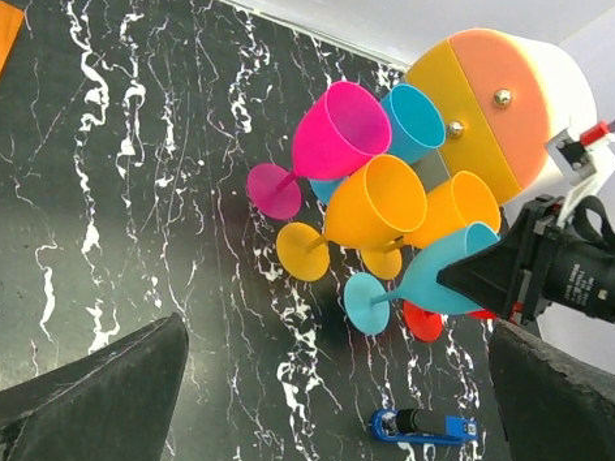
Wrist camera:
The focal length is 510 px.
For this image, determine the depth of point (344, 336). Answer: 603 millimetres
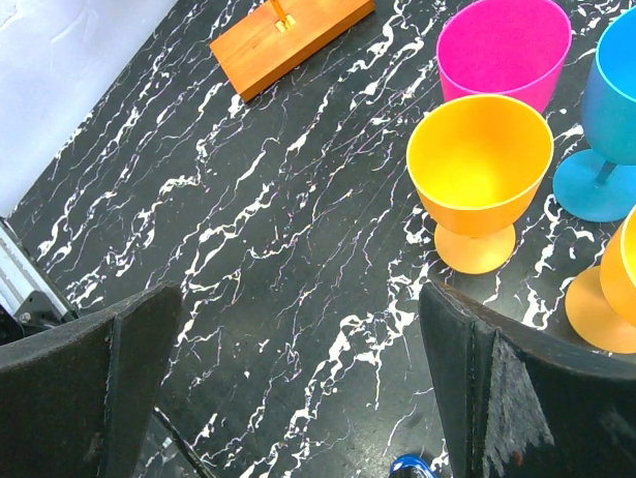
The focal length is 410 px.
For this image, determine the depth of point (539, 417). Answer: 72 millimetres
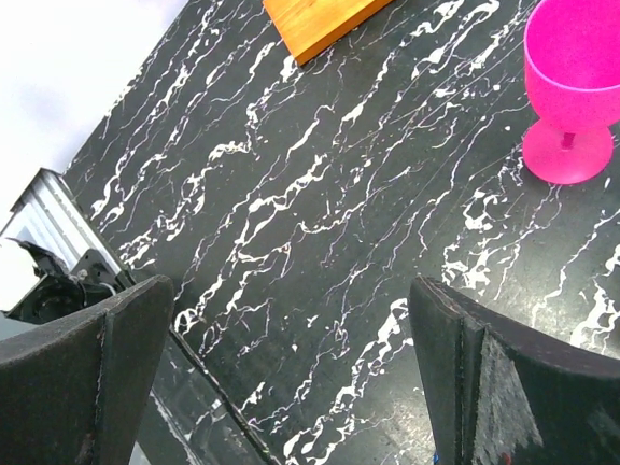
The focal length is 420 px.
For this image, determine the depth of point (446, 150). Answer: 444 millimetres
